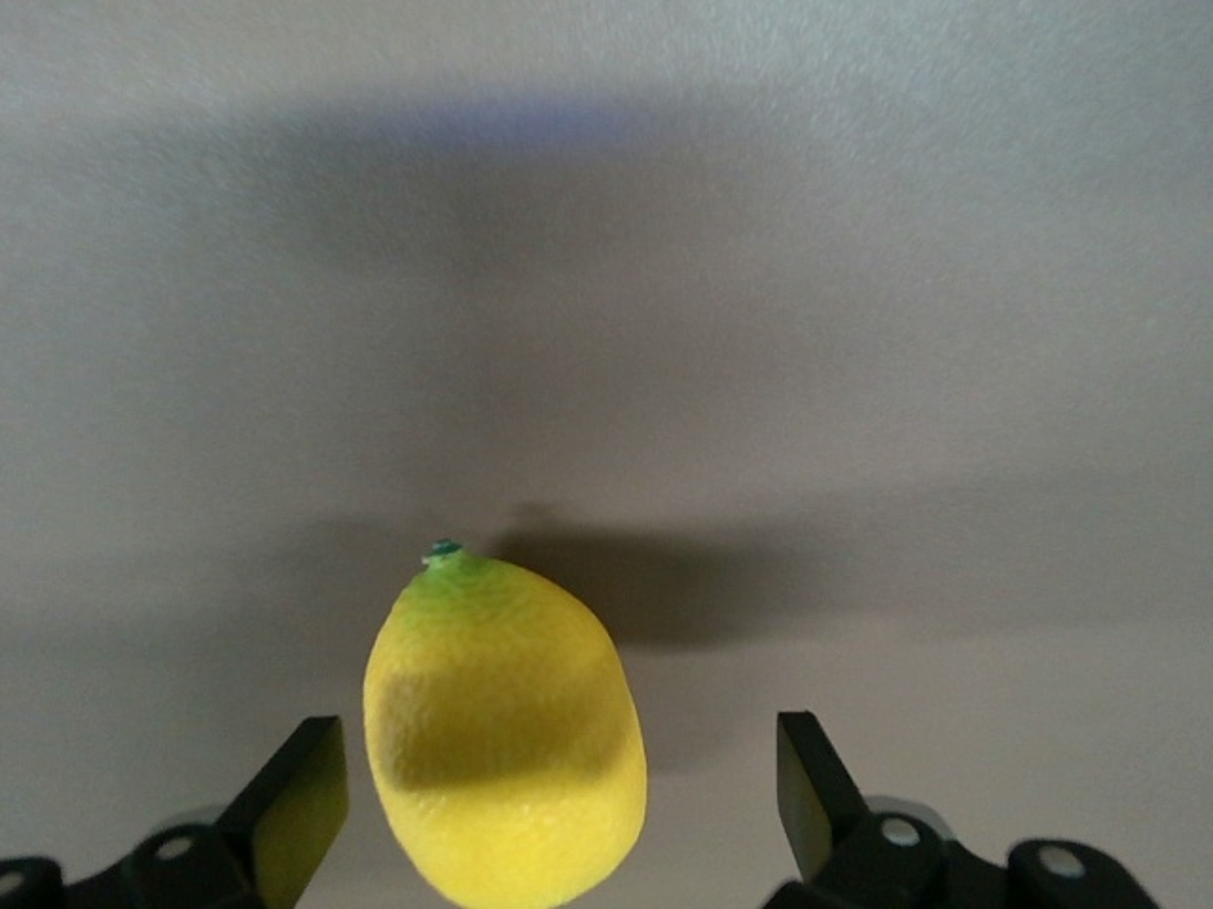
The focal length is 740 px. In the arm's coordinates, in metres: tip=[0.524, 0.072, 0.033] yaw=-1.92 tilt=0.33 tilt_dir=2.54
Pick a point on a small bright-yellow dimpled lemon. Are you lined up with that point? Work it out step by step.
Small bright-yellow dimpled lemon: at (503, 741)
Going straight down, the gripper lands at: (562, 724)
Gap right in the picture ≈ -0.008 m
Gap up in the picture ≈ 0.015 m (measured parallel to the ground, though from here the point appears below the landing spot)
Picture right, in the arm's axes = (cos(yaw), sin(yaw)) = (cos(-1.92), sin(-1.92)) = (-0.342, -0.940)
Picture up, in the arm's axes = (-sin(yaw), cos(yaw)) = (0.940, -0.342)
Move = gap right × picture right + gap up × picture up = -0.008 × (-0.342, -0.940) + 0.015 × (0.940, -0.342) = (0.017, 0.002) m
New position = tip + move = (0.524, 0.072) + (0.017, 0.002) = (0.541, 0.074) m
Length of the move = √(0.017² + 0.002²) = 0.017 m
Lined up (within 0.02 m)? 0.017 < 0.02, so yes
